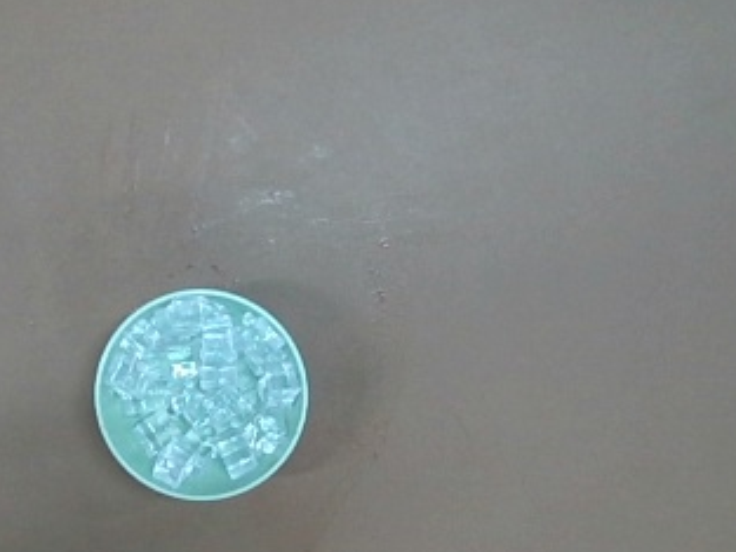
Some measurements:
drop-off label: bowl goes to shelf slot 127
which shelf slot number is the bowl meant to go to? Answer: The bowl goes to shelf slot 127.
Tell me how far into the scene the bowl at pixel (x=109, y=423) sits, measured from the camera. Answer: 56.0 centimeters.
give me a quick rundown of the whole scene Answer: A round mint-green bowl holding a pile of clear, ice-like cubes sits at the lower left of a plain grey-brown surface. The rest of the surface is empty apart from some pale scuffs and small specks.
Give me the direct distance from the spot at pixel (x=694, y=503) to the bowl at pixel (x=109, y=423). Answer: 40.6 centimeters.
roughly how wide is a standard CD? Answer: About 12 cm across
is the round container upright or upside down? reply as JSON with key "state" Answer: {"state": "upright"}
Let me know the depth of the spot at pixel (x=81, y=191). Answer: 60.4 centimeters.
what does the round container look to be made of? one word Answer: Plastic
